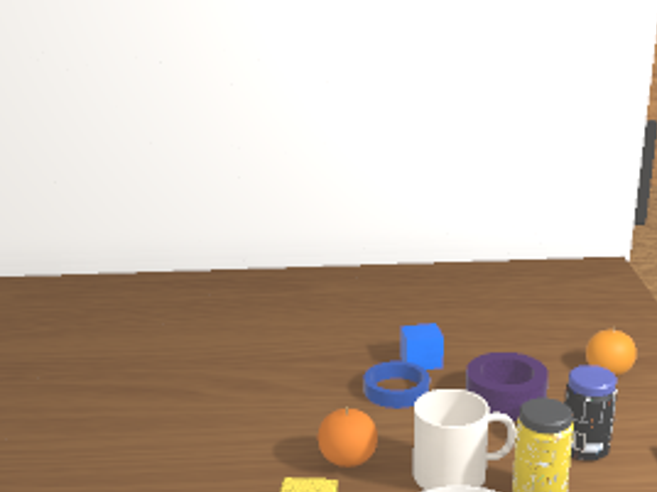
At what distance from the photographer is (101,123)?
5.691ft

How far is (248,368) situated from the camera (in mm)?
1479

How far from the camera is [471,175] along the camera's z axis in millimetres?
1777

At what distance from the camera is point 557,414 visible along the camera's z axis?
3.630 ft

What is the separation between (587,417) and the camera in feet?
3.914

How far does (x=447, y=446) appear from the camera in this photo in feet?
3.734

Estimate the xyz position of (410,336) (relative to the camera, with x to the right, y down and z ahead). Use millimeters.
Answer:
(125, 138, 1447)

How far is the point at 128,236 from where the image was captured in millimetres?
1815

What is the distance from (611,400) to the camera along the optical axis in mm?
1189

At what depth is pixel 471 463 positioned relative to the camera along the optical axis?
115.3 cm
